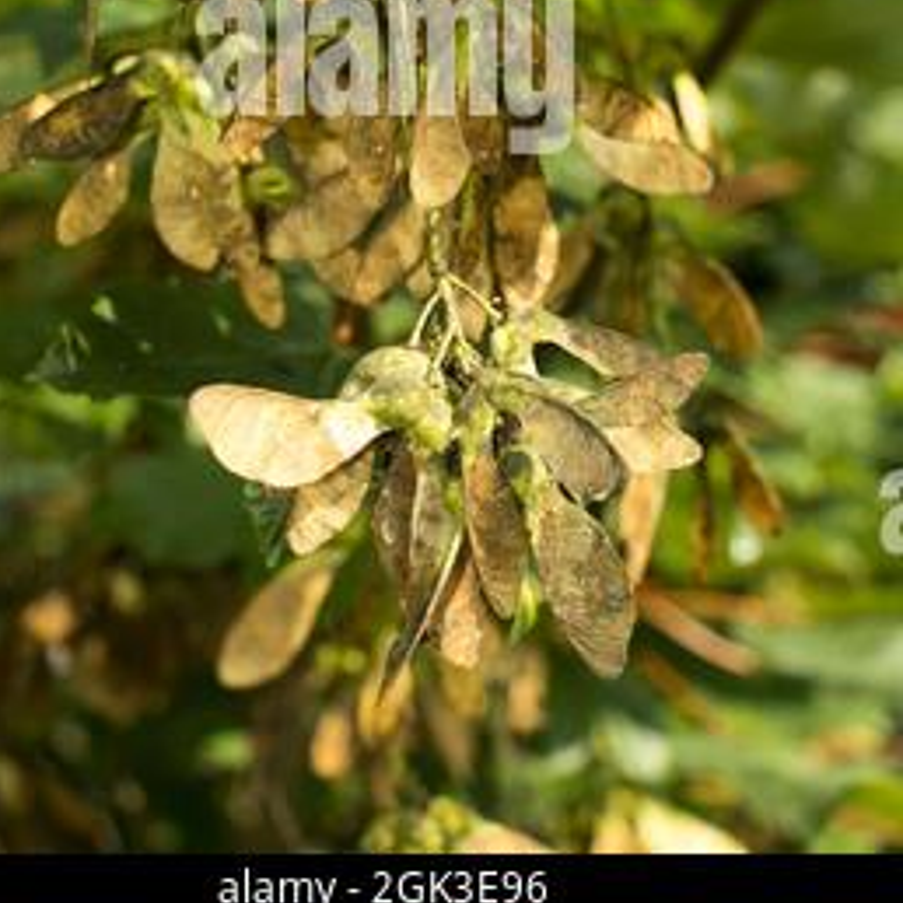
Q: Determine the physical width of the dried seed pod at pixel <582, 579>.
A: 0.5 inches
